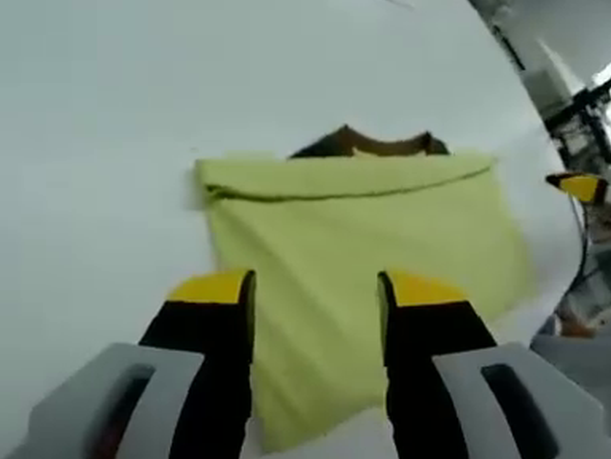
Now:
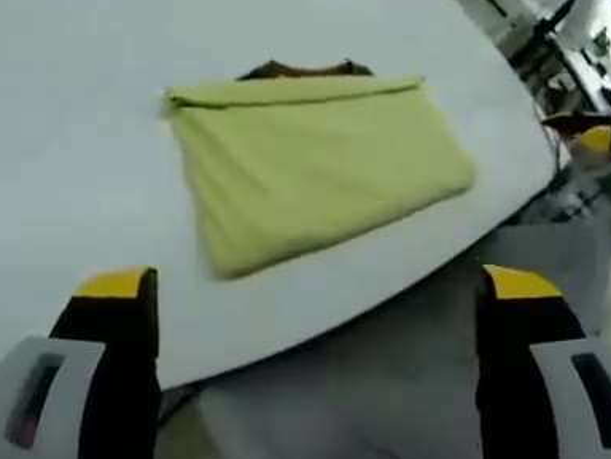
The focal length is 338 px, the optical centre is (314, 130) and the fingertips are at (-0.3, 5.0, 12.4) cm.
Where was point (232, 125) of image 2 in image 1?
[286, 226]
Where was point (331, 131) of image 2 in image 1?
[401, 231]
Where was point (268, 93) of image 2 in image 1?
[332, 181]
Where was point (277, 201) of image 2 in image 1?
[340, 331]
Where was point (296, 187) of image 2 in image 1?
[361, 309]
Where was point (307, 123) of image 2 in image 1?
[376, 221]
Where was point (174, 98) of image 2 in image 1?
[211, 185]
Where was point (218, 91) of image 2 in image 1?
[271, 177]
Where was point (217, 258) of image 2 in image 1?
[264, 420]
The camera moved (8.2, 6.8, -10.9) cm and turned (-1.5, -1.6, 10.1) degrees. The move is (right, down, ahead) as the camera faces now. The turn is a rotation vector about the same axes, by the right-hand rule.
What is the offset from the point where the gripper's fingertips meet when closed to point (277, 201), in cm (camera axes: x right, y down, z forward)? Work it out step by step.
Same point in image 1: (340, 331)
Lens distortion: too large to triangulate
Depth ≈ 29.4 cm
Right of the camera = (x − centre x) × depth / focal length = (277 − 314) × 29.4 / 338 = -3.2 cm
Down from the camera = (y − centre y) × depth / focal length = (201 − 130) × 29.4 / 338 = 6.2 cm
From the fingertips = (right, down, depth) − fingertips = (-3.2, 6.2, 29.4) − (-0.3, 5.0, 12.4) = (-2.9, 1.2, 17.0) cm
Is that point where the fingertips would close? no
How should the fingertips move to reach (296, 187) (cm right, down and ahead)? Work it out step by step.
Same point in image 1: (361, 309)
Lens distortion: too large to triangulate
Depth ≈ 31.2 cm
Right of the camera = (x − centre x) × depth / focal length = (296 − 314) × 31.2 / 338 = -1.7 cm
Down from the camera = (y − centre y) × depth / focal length = (187 − 130) × 31.2 / 338 = 5.3 cm
From the fingertips = (right, down, depth) − fingertips = (-1.7, 5.3, 31.2) − (-0.3, 5.0, 12.4) = (-1.4, 0.3, 18.8) cm
Is that point where the fingertips would close? no
